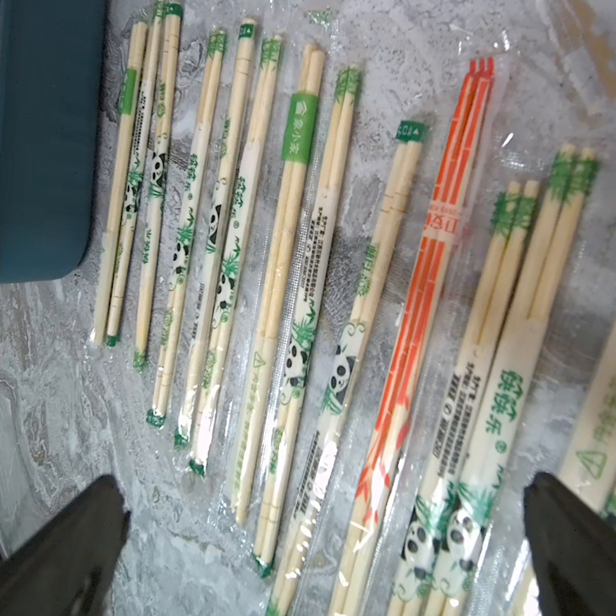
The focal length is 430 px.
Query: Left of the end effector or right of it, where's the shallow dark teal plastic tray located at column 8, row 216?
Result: left
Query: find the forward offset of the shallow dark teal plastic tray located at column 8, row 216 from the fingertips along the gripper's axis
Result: 177 mm
